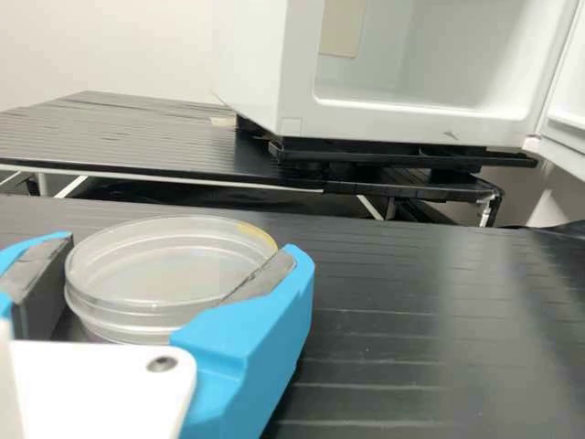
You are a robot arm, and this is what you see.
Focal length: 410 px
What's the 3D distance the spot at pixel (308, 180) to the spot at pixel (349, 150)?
Best guess: 52mm.

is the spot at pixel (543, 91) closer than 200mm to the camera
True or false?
false

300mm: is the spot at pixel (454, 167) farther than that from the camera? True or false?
true

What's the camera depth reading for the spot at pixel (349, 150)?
I'd say 384mm.

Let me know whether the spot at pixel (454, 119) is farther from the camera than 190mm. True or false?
true

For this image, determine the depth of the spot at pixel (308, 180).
Estimated at 367mm.

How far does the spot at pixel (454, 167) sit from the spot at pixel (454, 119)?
About 51mm apart.

